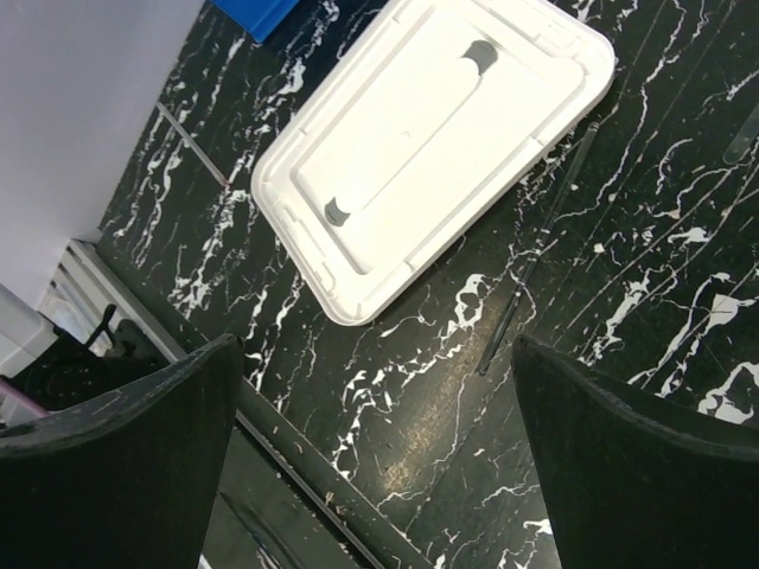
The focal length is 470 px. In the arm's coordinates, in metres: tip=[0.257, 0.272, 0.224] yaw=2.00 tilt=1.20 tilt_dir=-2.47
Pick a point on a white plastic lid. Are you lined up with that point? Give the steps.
White plastic lid: pixel (454, 94)
Where the gripper would land, going straight down: (537, 382)
Gap right in the picture ≈ -0.042 m
Gap up in the picture ≈ 0.239 m
Picture right, in the arm's axes = (cos(yaw), sin(yaw)) = (cos(2.00), sin(2.00)) = (-0.416, 0.909)
Picture up, in the arm's axes = (-sin(yaw), cos(yaw)) = (-0.909, -0.416)
Move = gap right × picture right + gap up × picture up = -0.042 × (-0.416, 0.909) + 0.239 × (-0.909, -0.416) = (-0.200, -0.138) m
Target = tip + move = (0.257, 0.272) + (-0.200, -0.138) = (0.057, 0.134) m
Distance to move = √((-0.200)² + (-0.138)²) = 0.243 m
Lined up (within 0.02 m)? 0.243 ≥ 0.02, so no
